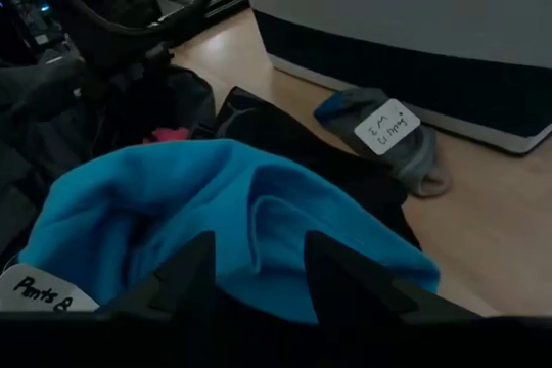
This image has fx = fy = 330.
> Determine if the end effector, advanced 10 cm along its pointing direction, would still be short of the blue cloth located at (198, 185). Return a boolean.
false
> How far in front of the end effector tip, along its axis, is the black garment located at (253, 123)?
14.2 cm
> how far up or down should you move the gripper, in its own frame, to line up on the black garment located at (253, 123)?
up: 1.3 cm
